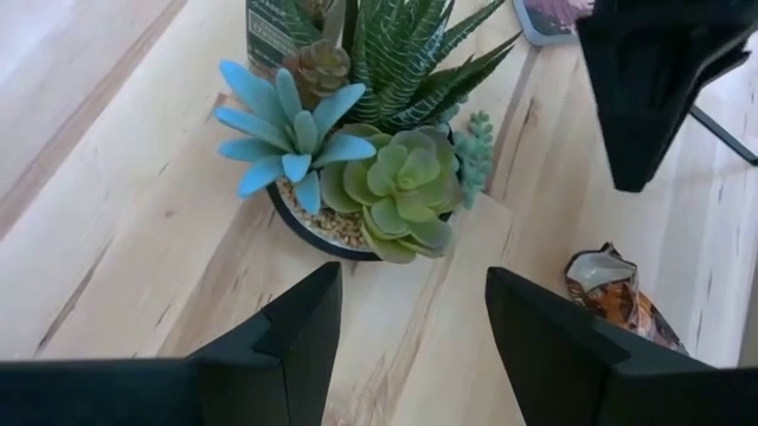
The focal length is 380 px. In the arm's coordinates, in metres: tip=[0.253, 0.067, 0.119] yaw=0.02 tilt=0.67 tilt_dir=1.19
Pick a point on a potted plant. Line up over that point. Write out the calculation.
Potted plant: pixel (367, 170)
Going straight down, the gripper lands at: (334, 297)
Error right in the image ≈ -0.004 m
Error up in the image ≈ 0.049 m
Image right, in the arm's axes = (cos(yaw), sin(yaw)) = (cos(0.02), sin(0.02)) = (1.000, 0.020)
Image up, in the arm's axes = (-sin(yaw), cos(yaw)) = (-0.020, 1.000)
Move = error right × image right + error up × image up = -0.004 × (1.000, 0.020) + 0.049 × (-0.020, 1.000) = (-0.005, 0.049) m
Target = tip + move = (0.253, 0.067) + (-0.005, 0.049) = (0.248, 0.116) m
Distance to move = √((-0.005)² + 0.049²) = 0.049 m
Lined up already (within 0.02 m)? 0.049 ≥ 0.02, so no
